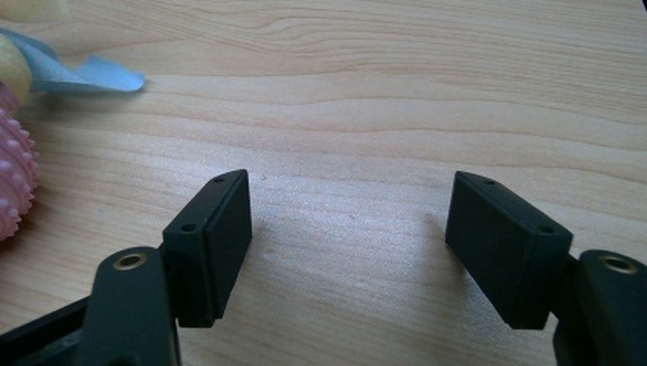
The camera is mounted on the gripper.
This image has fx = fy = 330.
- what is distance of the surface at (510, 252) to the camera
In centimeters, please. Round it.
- I'd estimate 6 cm.
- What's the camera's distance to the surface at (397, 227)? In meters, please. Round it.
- Maybe 0.11 m.
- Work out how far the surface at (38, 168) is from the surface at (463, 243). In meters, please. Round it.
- About 0.14 m.
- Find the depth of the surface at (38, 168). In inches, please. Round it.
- 5 in.
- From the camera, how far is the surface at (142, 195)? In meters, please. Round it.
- Estimated at 0.11 m.
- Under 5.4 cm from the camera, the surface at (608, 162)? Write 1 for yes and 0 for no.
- 0
